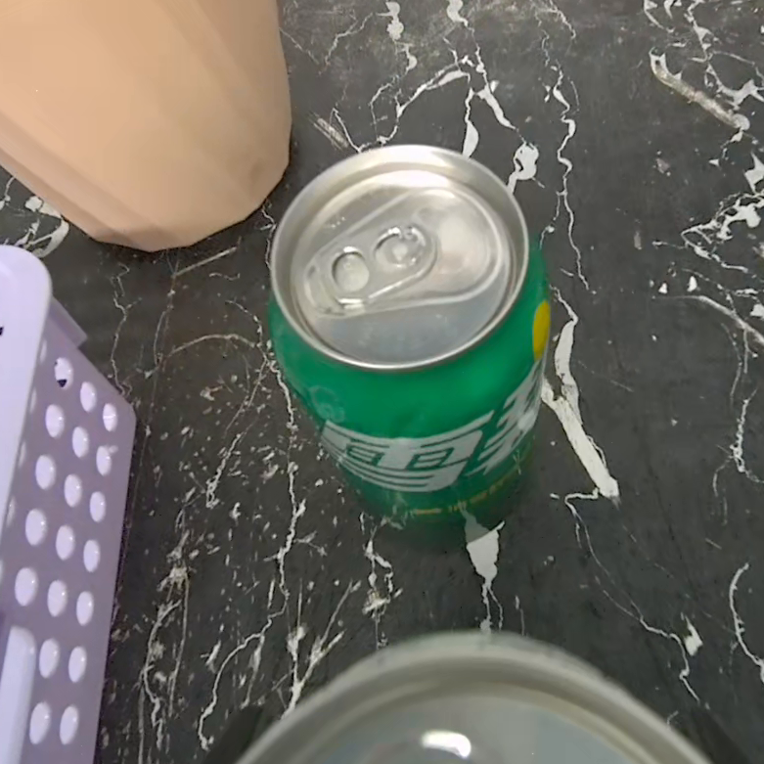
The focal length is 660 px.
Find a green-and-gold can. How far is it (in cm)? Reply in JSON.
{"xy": [408, 313], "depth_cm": 13.4}
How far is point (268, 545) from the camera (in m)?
0.229
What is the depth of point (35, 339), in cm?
17.2
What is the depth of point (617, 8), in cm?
34.9
